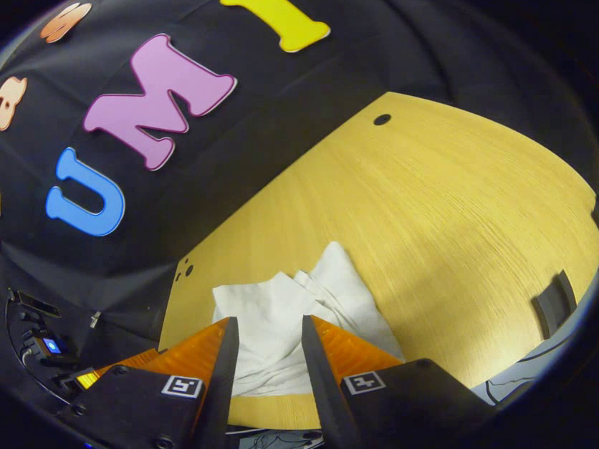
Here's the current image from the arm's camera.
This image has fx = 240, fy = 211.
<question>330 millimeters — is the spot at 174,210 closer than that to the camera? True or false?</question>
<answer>False.</answer>
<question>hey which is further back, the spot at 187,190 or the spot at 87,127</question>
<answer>spot at 187,190</answer>
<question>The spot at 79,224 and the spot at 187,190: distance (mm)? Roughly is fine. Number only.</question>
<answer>433</answer>
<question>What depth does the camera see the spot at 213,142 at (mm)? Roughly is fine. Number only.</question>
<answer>563</answer>
